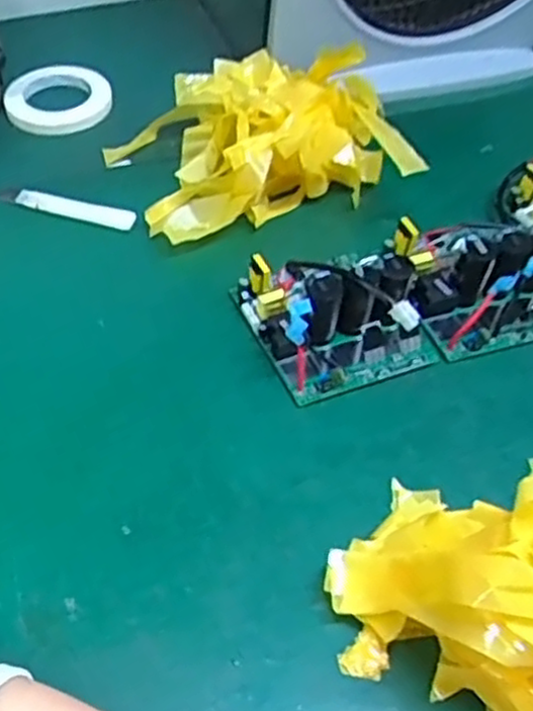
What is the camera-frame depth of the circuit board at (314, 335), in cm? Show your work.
Opposite edges: (237, 308), (396, 258)
Real span across the view ≈ 13.2 cm
Span in pixels = √((396 − 237)² + (308 − 258)²) = 167 px
Focal length ≈ 730 px
Distance from the camera = focal length × real span / span in pixels = 730 × 13.2 / 167 = 57.7 cm
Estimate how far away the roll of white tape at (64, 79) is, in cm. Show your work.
Opposite edges: (4, 107), (112, 93)
Real span across the view ≈ 12.1 cm
Span in pixels = √((112 − 4)² + (107 − 93)²) = 109 px
Distance from the camera = focal length × real span / span in pixels = 730 × 12.1 / 109 = 81.0 cm
